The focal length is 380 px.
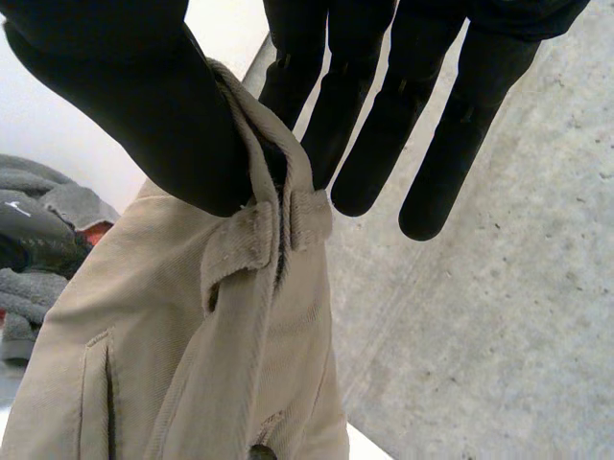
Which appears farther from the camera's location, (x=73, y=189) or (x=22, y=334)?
(x=73, y=189)

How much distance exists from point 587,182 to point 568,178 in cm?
2.6

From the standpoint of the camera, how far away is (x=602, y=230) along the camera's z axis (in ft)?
1.843

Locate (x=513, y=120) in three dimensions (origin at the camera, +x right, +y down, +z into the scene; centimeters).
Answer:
(35.9, -18.3, 64.2)

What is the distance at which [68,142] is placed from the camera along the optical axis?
651mm

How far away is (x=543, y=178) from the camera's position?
0.607 metres

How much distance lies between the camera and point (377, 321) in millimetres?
680

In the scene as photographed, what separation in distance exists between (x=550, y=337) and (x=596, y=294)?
9.1cm

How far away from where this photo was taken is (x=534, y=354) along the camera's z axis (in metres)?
0.573

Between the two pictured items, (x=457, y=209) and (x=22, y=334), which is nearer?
(x=22, y=334)

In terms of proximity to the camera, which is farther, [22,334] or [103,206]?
[103,206]

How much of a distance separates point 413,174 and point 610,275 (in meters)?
0.337

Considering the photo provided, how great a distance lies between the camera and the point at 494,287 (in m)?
0.612

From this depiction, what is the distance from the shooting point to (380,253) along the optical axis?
2.298 feet

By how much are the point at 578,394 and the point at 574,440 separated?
2.51 inches

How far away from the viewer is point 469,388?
60.1cm

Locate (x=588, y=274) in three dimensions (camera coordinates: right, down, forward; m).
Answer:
(0.427, 0.072, 0.561)
